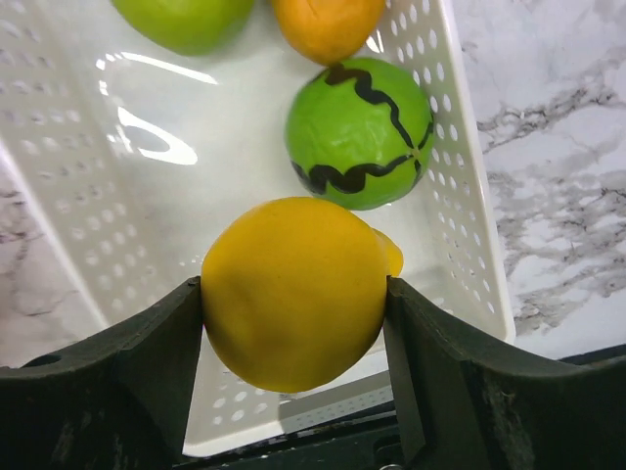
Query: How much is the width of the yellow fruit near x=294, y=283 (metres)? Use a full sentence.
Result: The yellow fruit near x=294, y=283 has a width of 0.062 m.
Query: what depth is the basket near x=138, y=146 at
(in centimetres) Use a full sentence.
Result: The z-distance from the camera to the basket near x=138, y=146 is 24.8 cm.
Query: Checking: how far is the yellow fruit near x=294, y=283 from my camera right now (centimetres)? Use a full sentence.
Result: The distance from the camera to the yellow fruit near x=294, y=283 is 11.6 cm.
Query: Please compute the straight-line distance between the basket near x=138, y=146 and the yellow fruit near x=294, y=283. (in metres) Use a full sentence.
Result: The basket near x=138, y=146 and the yellow fruit near x=294, y=283 sit about 0.186 m from each other.
